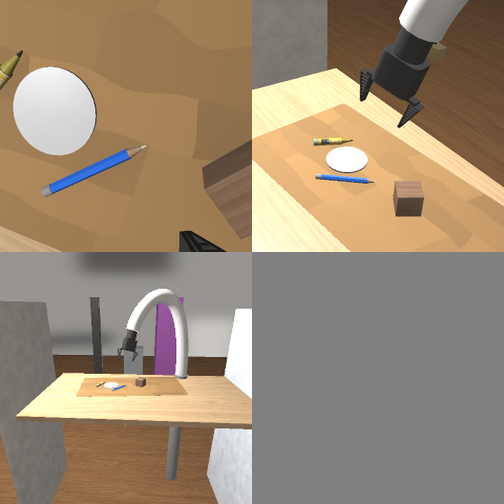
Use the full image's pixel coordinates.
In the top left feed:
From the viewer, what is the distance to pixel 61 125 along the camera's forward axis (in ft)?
0.940

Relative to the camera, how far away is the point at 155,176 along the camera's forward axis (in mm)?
283

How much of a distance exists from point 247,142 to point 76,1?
193 millimetres

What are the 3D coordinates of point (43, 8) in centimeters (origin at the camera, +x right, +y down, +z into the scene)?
(-7.6, -10.8, 26.8)

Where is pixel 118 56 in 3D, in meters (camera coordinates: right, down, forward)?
(-0.007, -0.062, 0.264)

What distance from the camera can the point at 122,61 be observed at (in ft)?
0.867

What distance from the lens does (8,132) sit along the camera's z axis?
1.004ft

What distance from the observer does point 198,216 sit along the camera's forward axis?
0.928 feet

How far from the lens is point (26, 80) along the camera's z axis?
283mm

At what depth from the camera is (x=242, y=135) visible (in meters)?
0.258

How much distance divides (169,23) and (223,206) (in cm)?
15.2

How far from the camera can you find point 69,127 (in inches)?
11.23
